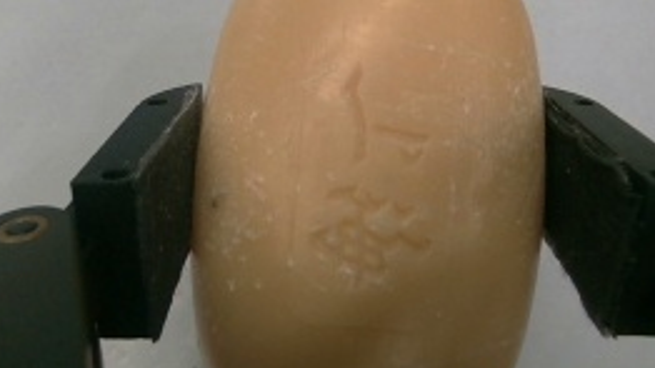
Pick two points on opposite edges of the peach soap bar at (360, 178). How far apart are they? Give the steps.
Real size ≈ 5.3 cm
Endpoints: (198, 172), (540, 185)
Size in the image = sqrt((540 - 198)^2 + (185 - 172)^2) = 342 px
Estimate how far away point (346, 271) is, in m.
0.074
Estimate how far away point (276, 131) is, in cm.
7.7
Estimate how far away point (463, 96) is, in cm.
7.8
